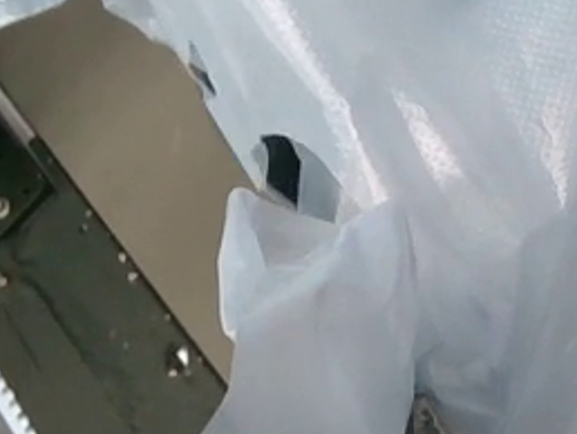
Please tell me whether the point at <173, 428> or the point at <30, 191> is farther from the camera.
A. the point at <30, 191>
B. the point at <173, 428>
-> A.
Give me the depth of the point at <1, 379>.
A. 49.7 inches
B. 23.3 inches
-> B.
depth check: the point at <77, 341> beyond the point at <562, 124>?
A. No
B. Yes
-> B.
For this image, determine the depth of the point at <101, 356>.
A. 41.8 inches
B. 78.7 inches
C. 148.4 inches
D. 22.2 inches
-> D.
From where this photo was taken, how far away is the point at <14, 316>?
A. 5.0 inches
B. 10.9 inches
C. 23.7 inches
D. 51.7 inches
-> C.
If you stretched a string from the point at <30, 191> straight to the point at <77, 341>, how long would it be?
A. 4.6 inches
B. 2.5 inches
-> A.
